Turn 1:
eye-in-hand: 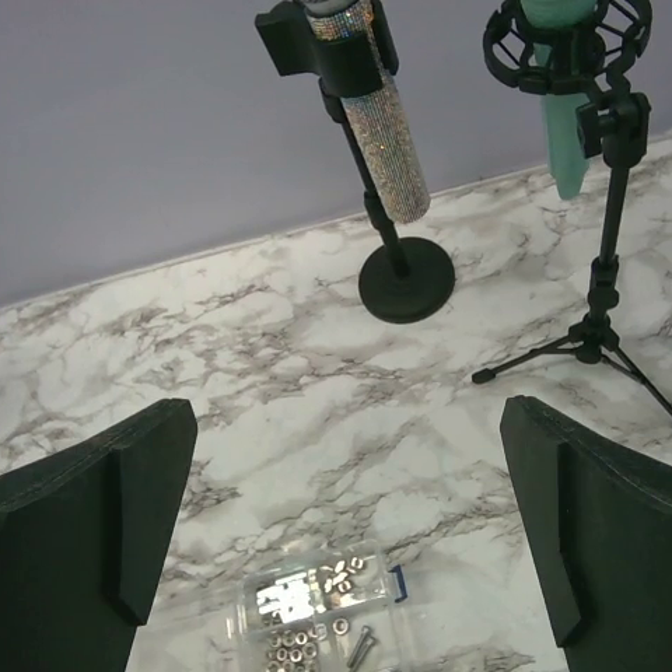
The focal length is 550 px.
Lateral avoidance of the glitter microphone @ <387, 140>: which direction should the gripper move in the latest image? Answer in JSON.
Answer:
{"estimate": "left"}
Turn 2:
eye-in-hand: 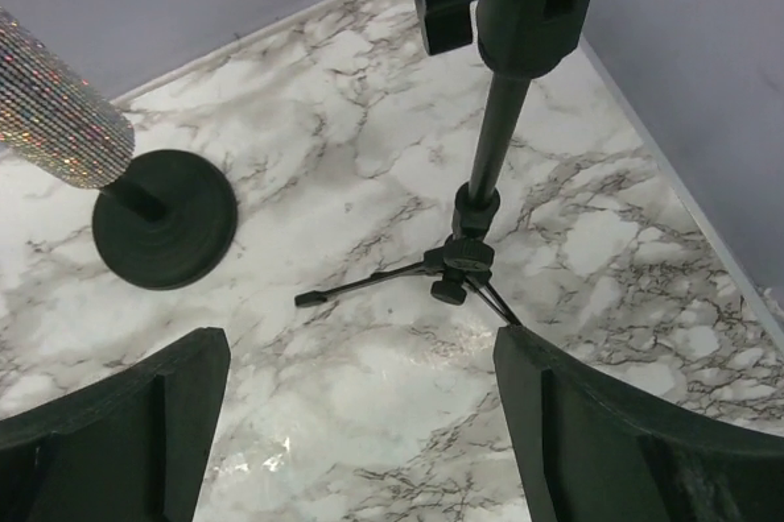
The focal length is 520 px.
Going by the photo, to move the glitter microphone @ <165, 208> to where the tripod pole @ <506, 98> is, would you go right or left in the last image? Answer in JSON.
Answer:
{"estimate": "right"}
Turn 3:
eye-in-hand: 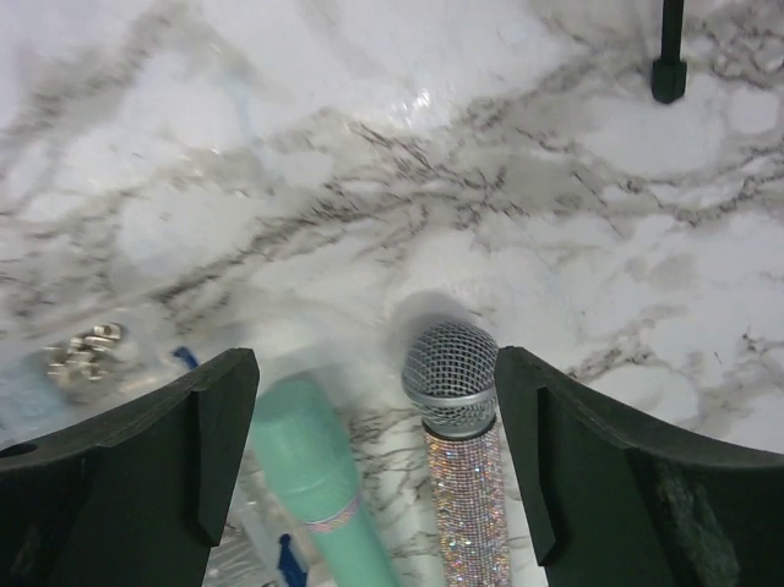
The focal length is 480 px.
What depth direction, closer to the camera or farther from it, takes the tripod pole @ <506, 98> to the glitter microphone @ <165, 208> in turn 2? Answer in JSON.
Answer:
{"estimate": "farther"}
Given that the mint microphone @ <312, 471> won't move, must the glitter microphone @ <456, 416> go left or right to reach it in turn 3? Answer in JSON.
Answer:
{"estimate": "left"}
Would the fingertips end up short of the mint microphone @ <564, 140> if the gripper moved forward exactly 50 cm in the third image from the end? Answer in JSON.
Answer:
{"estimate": false}
